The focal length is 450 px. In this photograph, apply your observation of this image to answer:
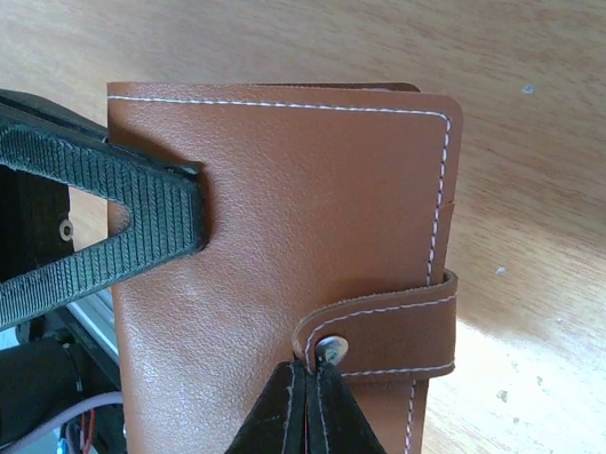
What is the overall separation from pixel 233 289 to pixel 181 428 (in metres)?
0.04

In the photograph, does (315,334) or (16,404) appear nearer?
(315,334)

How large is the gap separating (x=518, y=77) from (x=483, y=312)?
0.08 metres

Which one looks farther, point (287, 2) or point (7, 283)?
point (287, 2)

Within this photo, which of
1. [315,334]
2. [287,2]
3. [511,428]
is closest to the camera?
[315,334]

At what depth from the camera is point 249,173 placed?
9.8cm

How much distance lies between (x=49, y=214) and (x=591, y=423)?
180 millimetres

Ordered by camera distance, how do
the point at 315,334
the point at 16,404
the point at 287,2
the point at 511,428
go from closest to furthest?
the point at 315,334
the point at 511,428
the point at 287,2
the point at 16,404

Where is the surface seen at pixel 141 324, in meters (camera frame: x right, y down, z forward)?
(-0.039, 0.023, 0.108)

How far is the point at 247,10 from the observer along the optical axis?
0.21m

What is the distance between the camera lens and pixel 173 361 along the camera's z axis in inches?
4.27

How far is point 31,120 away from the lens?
0.322 ft

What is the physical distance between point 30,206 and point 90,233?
218 mm

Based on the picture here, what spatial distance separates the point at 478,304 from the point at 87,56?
295 millimetres

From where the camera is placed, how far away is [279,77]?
8.13 inches

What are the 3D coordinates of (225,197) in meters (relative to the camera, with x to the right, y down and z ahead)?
(-0.017, -0.007, 0.099)

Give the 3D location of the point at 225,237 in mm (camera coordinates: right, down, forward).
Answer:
(-17, 2, 100)

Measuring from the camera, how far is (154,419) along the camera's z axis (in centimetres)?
11.4

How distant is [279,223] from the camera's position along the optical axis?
0.321 ft

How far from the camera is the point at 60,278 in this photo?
100mm

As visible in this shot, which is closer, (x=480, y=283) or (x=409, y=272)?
(x=409, y=272)

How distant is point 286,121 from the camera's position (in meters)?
0.10
